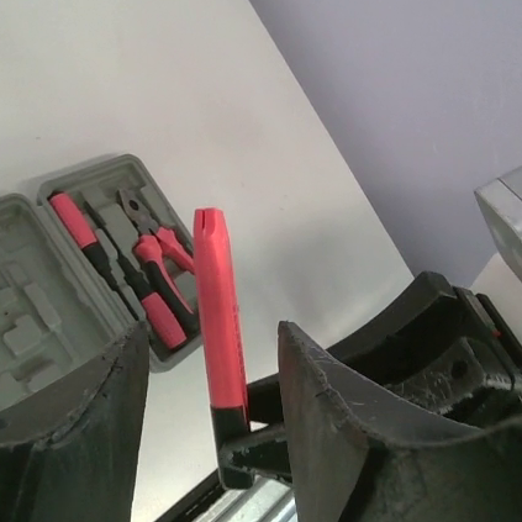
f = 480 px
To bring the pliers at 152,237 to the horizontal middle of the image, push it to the right.
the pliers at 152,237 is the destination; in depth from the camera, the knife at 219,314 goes farther
